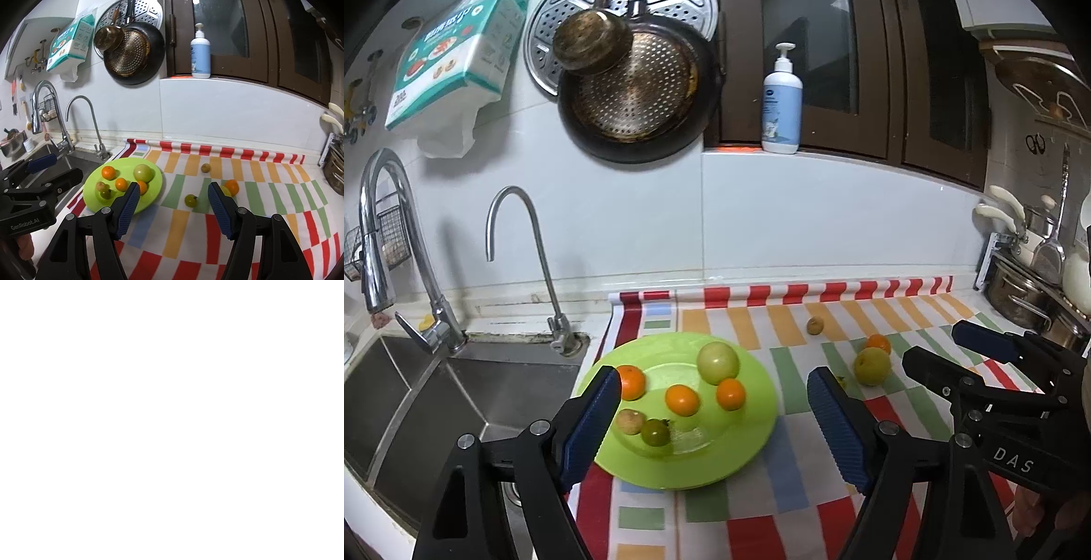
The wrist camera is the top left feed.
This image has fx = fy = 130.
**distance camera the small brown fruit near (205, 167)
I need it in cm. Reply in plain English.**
The range from the camera to the small brown fruit near (205, 167) is 35.9 centimeters.

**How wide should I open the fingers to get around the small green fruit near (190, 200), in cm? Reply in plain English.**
From the image, the width of the small green fruit near (190, 200) is estimated at 2.8 centimeters.

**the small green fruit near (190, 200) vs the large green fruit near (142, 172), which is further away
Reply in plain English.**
Ranking the small green fruit near (190, 200) and the large green fruit near (142, 172) by depth, the farther comes out as the large green fruit.

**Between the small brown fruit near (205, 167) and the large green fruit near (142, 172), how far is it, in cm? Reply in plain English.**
The distance separating the large green fruit near (142, 172) and the small brown fruit near (205, 167) is roughly 17.1 centimeters.

